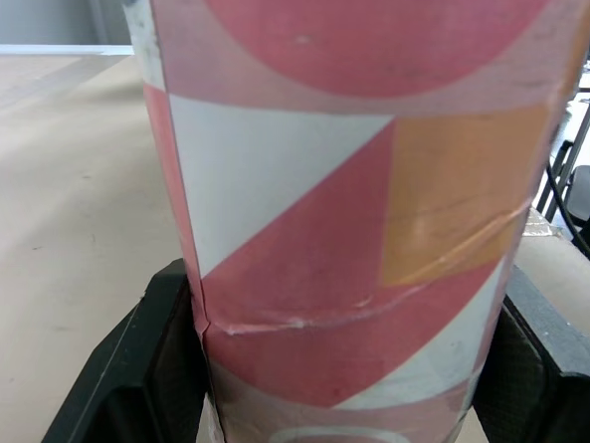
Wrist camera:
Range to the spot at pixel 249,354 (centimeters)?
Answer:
6.0
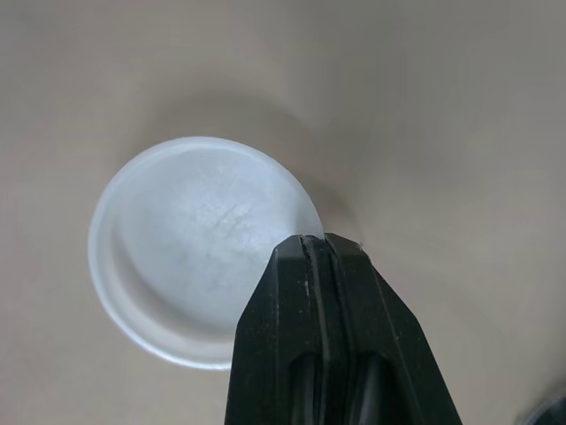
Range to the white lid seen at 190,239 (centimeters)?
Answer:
10.4
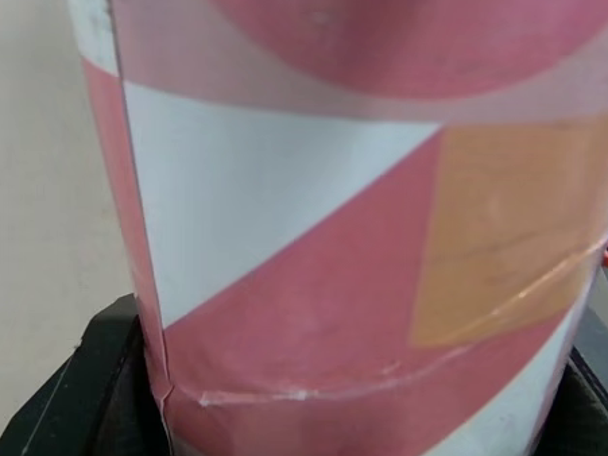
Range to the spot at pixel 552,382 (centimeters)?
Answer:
6.3
